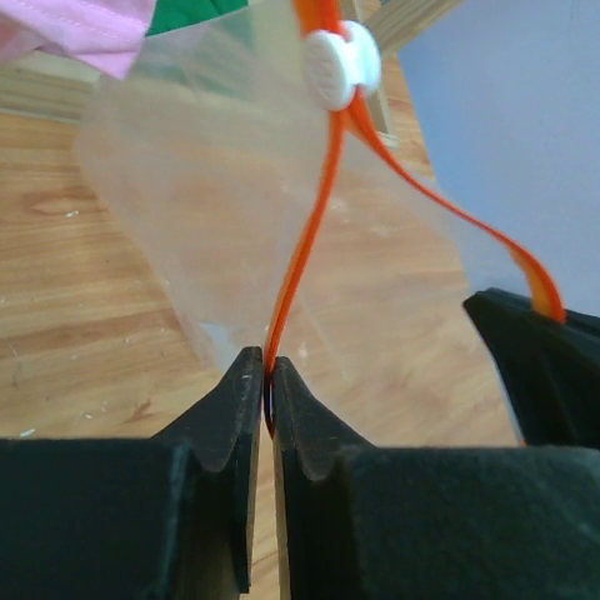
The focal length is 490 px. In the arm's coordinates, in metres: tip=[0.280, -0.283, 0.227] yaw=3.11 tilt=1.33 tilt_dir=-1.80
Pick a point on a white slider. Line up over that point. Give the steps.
White slider: pixel (339, 65)
Spot straight below the gripper: (265, 365)
Error right in the image ≈ -0.031 m (measured in the arm's xy plane; from this camera angle, the point appears right of the landing spot)
Error up in the image ≈ 0.046 m
Image right, in the arm's axes = (cos(yaw), sin(yaw)) = (cos(3.11), sin(3.11)) = (-1.000, 0.032)
Image up, in the arm's axes = (-sin(yaw), cos(yaw)) = (-0.032, -1.000)
Move = error right × image right + error up × image up = -0.031 × (-1.000, 0.032) + 0.046 × (-0.032, -1.000) = (0.030, -0.047) m
New position = tip + move = (0.280, -0.283) + (0.030, -0.047) = (0.310, -0.330) m
Distance to move = √(0.030² + (-0.047)²) = 0.056 m
Lined up to begin with (within 0.02 m)? 0.056 ≥ 0.02, so no
